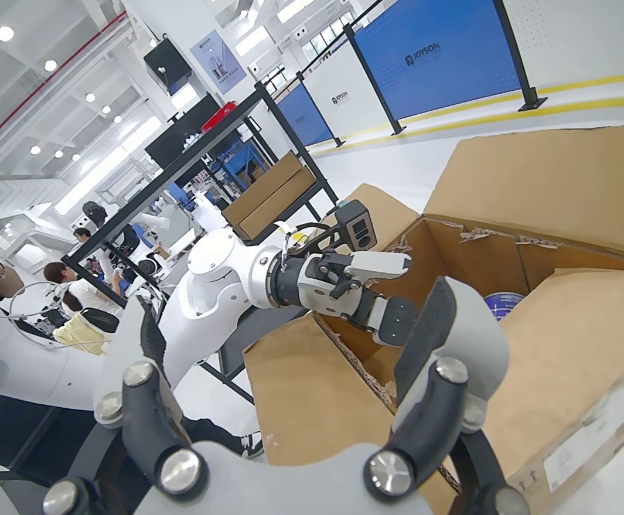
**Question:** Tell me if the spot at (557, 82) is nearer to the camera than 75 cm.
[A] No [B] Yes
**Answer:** [A]

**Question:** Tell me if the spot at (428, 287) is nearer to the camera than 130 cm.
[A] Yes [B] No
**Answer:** [A]

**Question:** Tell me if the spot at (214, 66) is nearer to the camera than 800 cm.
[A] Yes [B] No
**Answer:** [A]

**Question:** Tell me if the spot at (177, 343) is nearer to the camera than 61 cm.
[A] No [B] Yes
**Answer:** [B]

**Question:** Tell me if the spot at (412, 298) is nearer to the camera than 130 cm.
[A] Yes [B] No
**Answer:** [A]

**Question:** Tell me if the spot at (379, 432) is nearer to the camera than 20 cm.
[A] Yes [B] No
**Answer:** [B]

